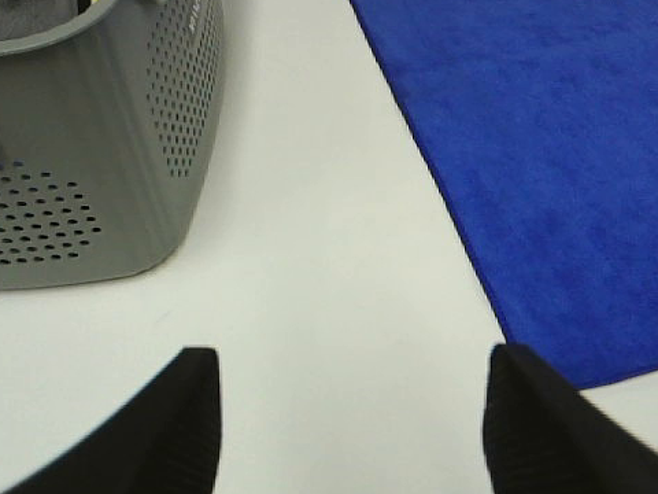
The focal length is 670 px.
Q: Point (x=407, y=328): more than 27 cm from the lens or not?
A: yep
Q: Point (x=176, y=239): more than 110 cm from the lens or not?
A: nope
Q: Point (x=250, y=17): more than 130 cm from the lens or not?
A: nope
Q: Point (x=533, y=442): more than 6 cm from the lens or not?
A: yep
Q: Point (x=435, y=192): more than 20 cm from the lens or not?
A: yep
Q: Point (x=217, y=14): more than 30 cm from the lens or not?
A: yep
